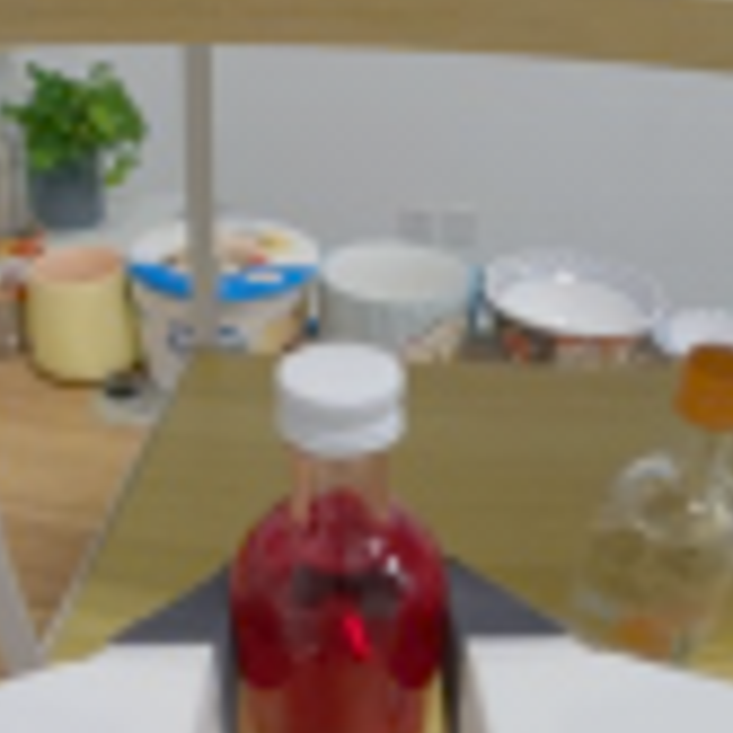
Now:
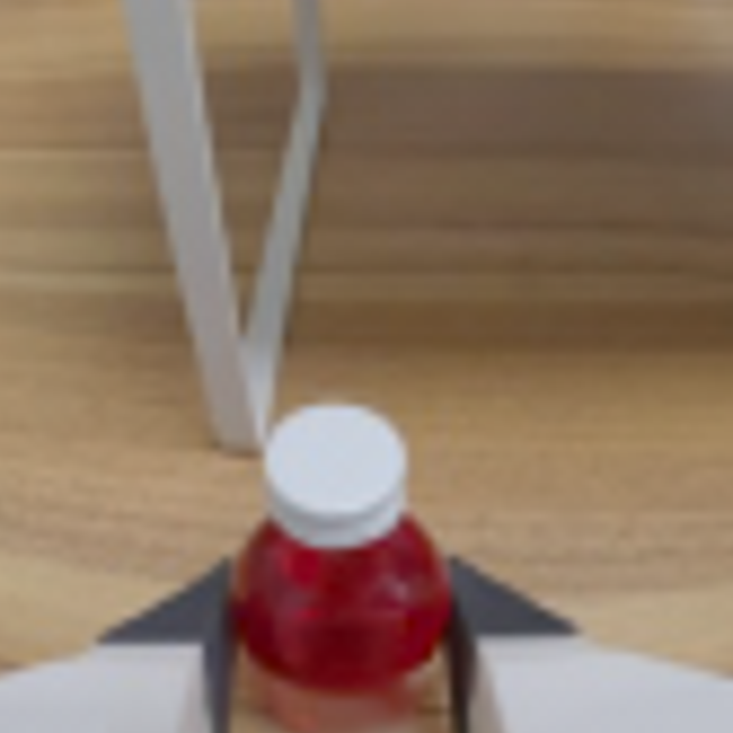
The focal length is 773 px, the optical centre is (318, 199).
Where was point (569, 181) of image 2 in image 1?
hidden
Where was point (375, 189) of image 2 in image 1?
hidden
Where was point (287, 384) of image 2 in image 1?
out of view
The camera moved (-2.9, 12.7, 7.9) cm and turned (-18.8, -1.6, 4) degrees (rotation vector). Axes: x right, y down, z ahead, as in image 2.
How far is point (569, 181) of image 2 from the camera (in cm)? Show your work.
Match in image 1: hidden, so can't triangulate
Depth ~ 30.1 cm
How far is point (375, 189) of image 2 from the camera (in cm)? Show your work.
Match in image 1: hidden, so can't triangulate
Depth ~ 30.5 cm
